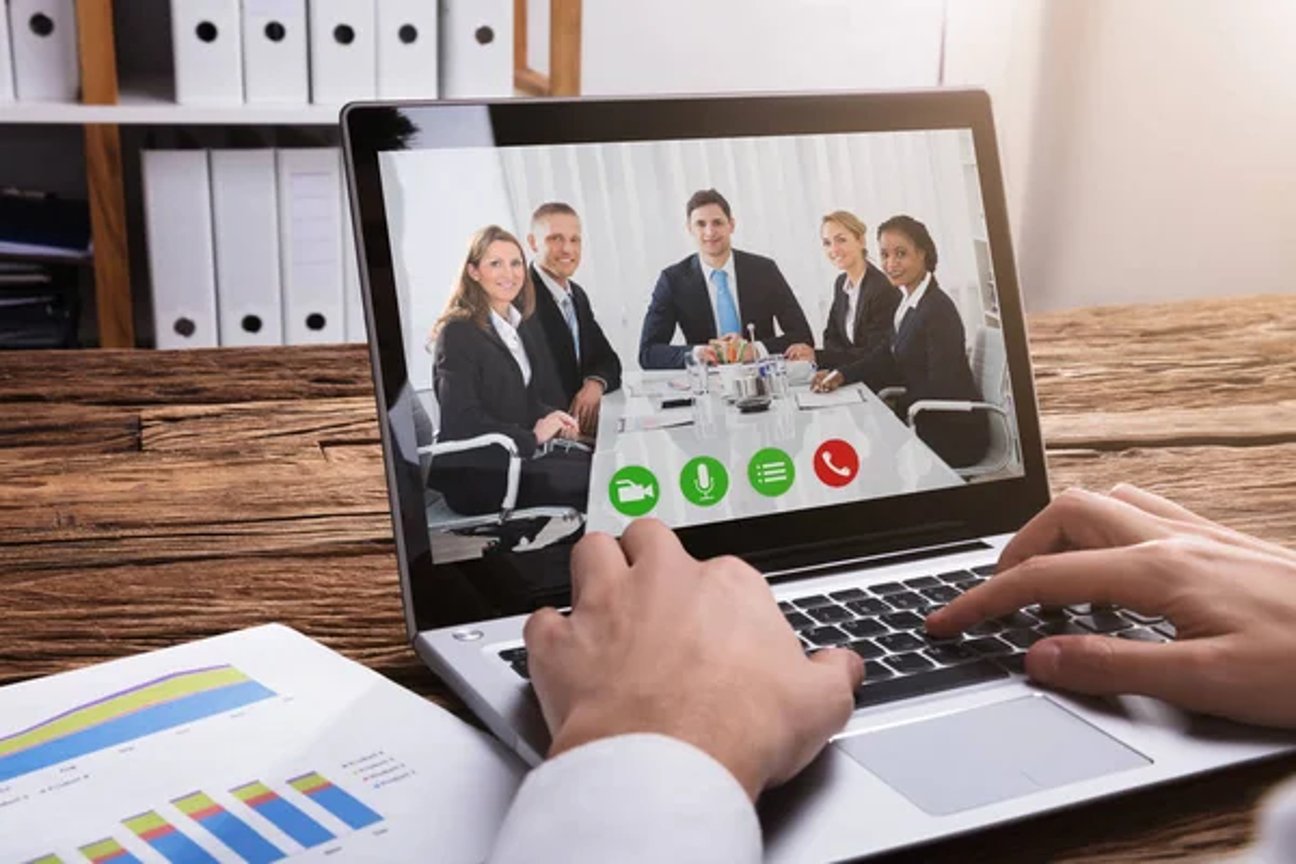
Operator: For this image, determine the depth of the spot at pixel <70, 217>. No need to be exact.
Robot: 349 cm
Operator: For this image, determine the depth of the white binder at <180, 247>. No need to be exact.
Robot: 339 cm
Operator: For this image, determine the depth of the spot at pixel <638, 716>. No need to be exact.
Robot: 129 cm
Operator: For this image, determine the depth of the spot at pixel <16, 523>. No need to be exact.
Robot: 176 cm
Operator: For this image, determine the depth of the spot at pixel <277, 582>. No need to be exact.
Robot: 166 cm
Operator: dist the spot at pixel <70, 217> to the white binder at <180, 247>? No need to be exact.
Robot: 23 cm
